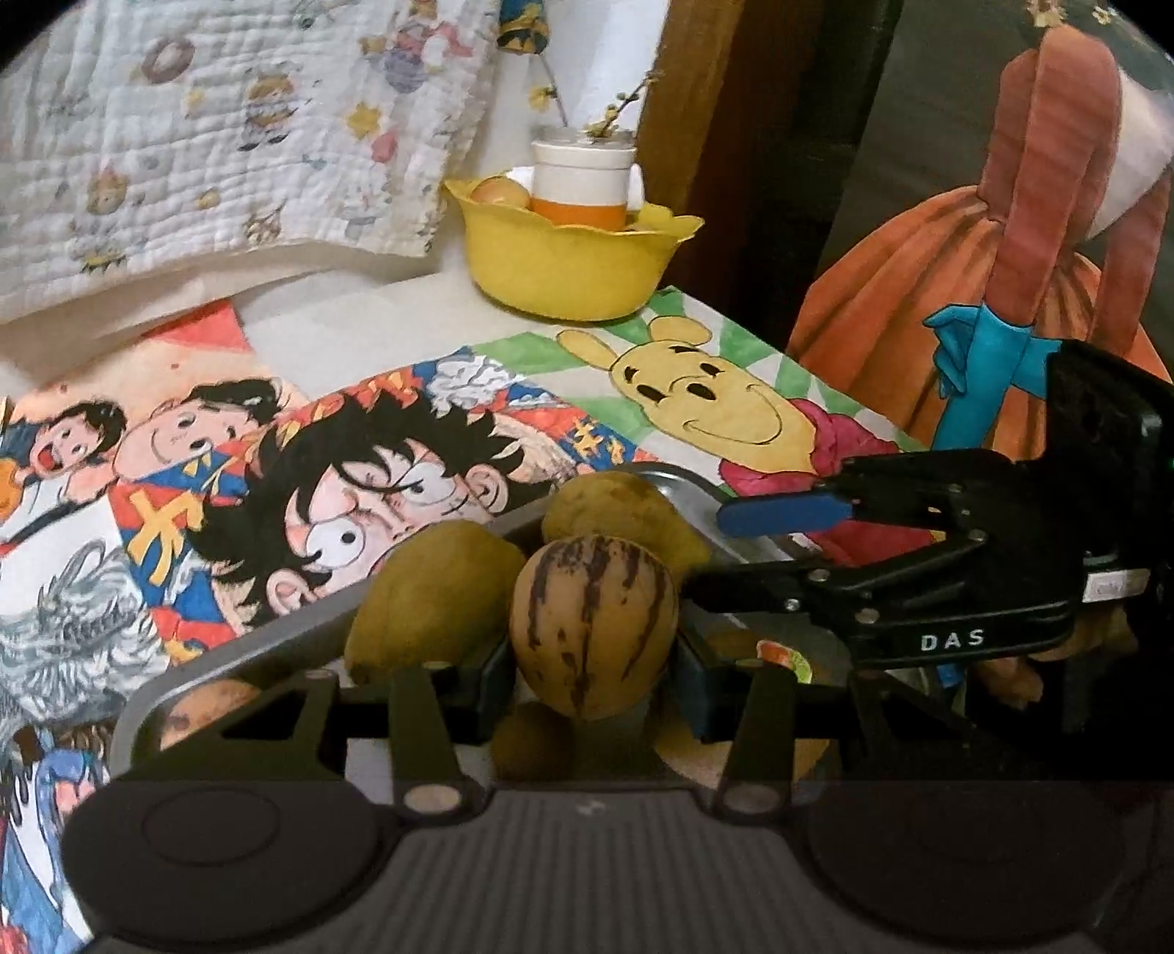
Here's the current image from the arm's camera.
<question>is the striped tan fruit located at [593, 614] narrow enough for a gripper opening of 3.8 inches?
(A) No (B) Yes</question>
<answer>B</answer>
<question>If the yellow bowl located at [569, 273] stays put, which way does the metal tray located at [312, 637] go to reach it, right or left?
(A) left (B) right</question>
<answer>B</answer>
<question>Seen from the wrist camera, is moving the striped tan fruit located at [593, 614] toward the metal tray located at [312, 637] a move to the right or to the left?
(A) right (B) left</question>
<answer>B</answer>
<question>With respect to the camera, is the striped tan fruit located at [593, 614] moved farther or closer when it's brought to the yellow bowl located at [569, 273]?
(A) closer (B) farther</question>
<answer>B</answer>
